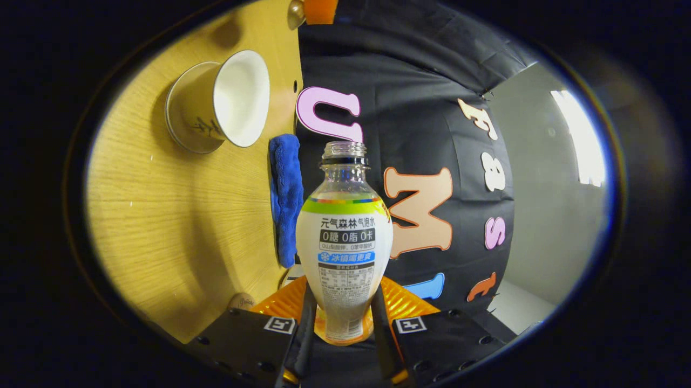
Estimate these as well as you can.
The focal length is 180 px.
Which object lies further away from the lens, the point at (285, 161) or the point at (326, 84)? The point at (326, 84)
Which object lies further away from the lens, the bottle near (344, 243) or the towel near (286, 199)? The towel
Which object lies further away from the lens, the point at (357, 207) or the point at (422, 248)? The point at (422, 248)
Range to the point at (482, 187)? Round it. ~28 in
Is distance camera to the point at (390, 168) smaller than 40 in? Yep
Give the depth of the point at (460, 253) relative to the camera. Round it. ~26 in
